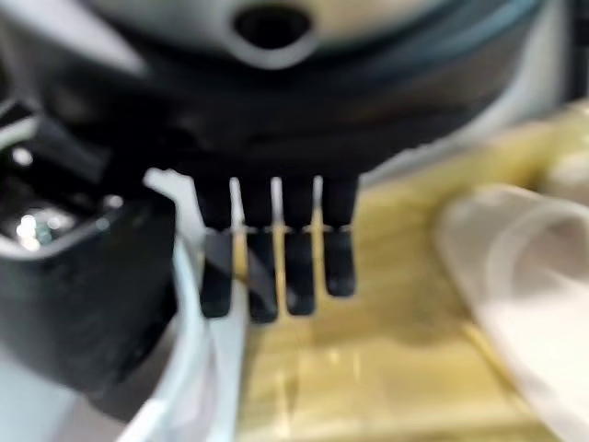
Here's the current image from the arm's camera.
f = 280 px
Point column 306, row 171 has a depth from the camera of 7.6 centimetres.
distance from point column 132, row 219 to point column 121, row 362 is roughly 4.4 centimetres
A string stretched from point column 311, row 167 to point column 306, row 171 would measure 0.3 centimetres.
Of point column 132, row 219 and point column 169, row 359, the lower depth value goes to point column 132, row 219.
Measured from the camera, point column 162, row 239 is 7.7 centimetres away.
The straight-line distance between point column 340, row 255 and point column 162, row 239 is 6.3 centimetres.
